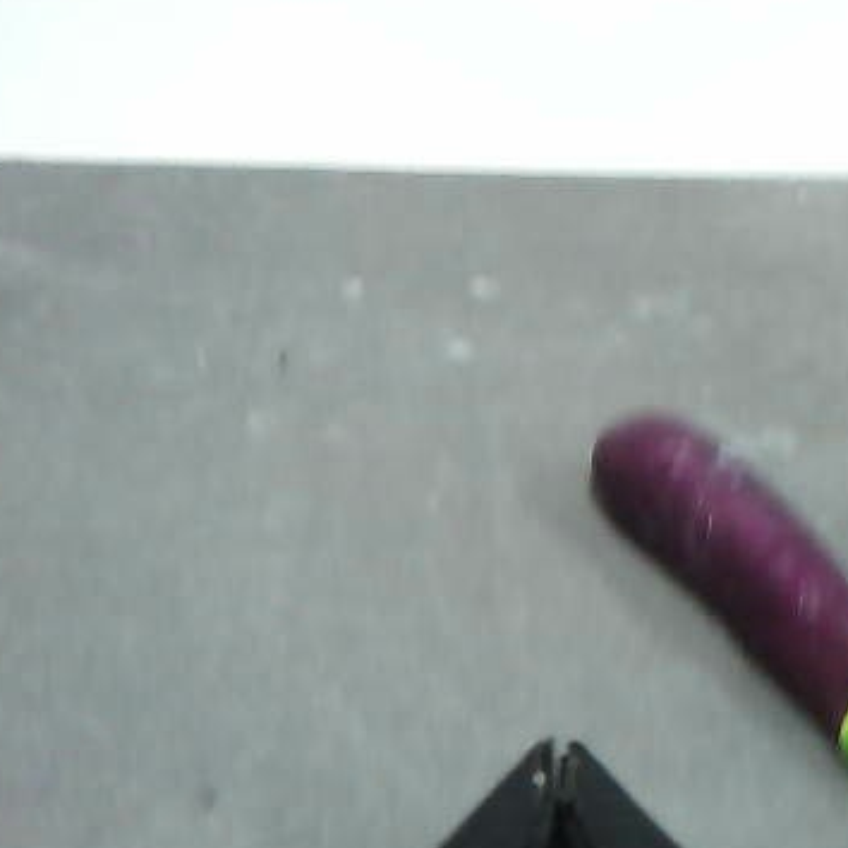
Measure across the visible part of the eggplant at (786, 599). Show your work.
Physical size ≈ 3.7 cm
Opposite edges: (742, 643), (829, 558)
Size in pixels = √((829 - 742)² + (643 - 558)²) = 122 px
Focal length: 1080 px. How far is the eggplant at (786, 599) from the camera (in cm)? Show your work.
Distance from the camera = focal length × physical size / size in pixels = 1080 × 3.7 / 122 = 32.8 cm
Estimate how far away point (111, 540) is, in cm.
35.5
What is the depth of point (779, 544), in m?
0.32
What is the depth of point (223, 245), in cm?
57.2
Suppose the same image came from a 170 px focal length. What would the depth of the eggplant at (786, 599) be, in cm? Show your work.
Distance from the camera = focal length × physical size / size in pixels = 170 × 3.7 / 122 = 5.2 cm
